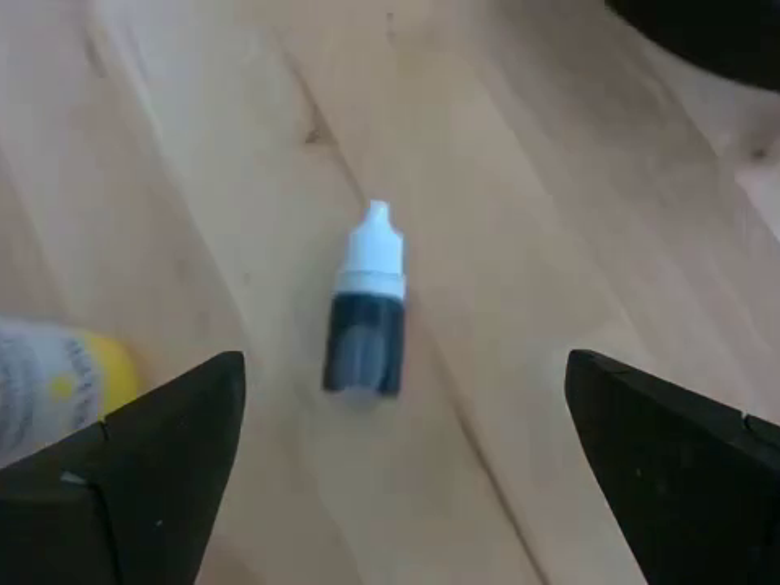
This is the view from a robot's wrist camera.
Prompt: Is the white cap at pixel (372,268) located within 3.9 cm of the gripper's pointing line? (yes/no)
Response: Yes.

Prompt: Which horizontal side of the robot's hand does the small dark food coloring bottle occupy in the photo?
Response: Left.

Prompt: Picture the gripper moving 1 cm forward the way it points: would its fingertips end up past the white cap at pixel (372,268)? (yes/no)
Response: No.

